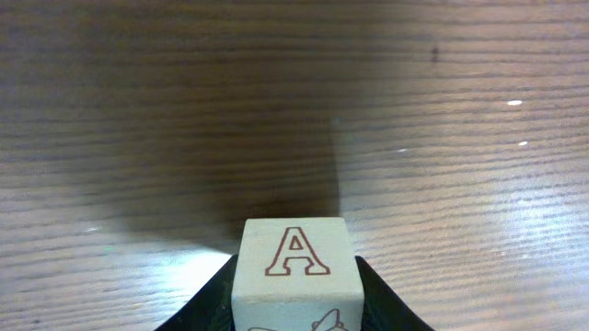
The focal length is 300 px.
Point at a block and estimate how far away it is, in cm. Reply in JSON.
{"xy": [297, 293], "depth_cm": 7.1}
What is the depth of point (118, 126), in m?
0.08
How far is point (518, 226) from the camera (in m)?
0.13
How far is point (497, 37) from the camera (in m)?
0.10
